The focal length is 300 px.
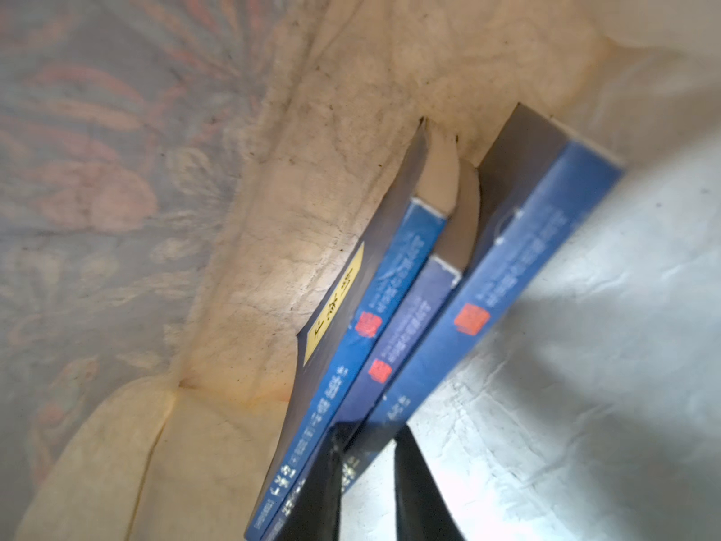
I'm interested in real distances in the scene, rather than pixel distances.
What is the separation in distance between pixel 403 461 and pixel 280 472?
0.051 m

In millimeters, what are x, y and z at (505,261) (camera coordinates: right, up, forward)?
(32, 2, 66)

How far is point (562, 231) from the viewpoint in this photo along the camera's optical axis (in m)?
0.061

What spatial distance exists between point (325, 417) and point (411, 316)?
42 mm

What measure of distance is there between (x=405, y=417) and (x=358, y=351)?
2.3cm

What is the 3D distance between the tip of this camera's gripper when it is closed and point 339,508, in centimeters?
2.0

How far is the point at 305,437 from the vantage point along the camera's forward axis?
0.097 metres

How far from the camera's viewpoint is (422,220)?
0.069 meters

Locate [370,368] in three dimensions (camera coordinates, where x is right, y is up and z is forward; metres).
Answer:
(0.003, -0.025, 0.083)

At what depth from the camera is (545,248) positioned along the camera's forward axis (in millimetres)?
63

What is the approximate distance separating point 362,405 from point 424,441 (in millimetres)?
86

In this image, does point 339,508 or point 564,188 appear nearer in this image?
point 564,188

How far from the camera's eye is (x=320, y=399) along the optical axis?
9.0 centimetres

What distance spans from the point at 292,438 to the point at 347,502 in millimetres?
100

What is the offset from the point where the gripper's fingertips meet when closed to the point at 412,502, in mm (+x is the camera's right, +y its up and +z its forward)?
(8, 3, -30)

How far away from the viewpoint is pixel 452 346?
0.247ft

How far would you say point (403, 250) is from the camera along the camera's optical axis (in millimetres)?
72

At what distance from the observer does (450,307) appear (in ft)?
0.234

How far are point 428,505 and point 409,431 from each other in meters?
0.024

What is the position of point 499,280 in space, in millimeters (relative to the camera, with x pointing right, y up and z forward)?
(31, -2, 67)

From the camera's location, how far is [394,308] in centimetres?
7.7
